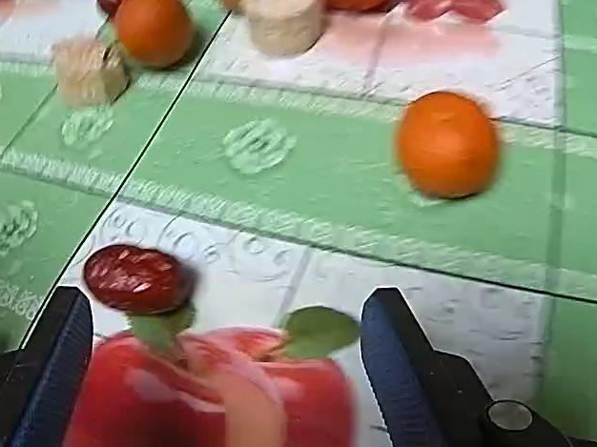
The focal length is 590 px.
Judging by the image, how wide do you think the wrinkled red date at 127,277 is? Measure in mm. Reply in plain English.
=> Side to side, the width of the wrinkled red date at 127,277 is about 18 mm.
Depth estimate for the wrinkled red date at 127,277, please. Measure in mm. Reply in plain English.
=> The z-distance from the camera to the wrinkled red date at 127,277 is 151 mm.
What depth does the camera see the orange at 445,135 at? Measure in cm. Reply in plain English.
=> Measured from the camera, the orange at 445,135 is 15.1 cm away.
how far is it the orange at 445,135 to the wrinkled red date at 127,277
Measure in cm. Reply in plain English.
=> The vector from the orange at 445,135 to the wrinkled red date at 127,277 has a length of 9.3 cm.
